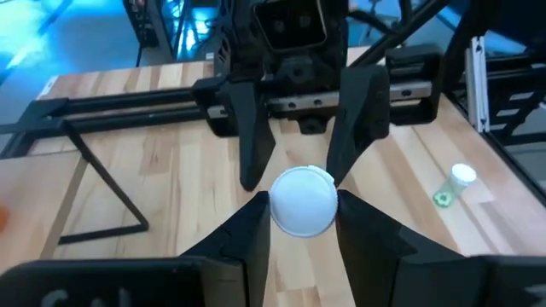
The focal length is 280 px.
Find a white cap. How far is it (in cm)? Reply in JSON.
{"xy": [302, 193], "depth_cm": 9.8}
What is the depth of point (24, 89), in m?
1.88
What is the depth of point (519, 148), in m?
1.56
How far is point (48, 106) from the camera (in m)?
0.47
